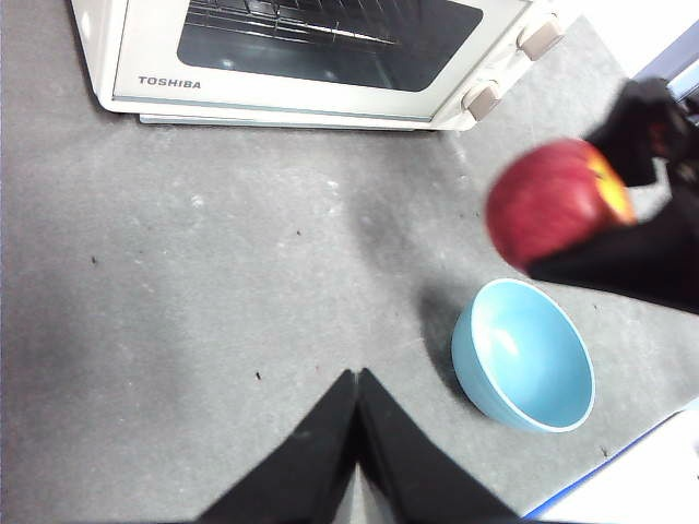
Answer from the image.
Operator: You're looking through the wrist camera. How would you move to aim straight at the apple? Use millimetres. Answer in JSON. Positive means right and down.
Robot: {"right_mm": 99, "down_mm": -11}
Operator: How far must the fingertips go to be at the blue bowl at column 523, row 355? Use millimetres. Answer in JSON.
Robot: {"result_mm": 344}
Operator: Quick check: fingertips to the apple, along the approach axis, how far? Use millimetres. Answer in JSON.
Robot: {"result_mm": 145}
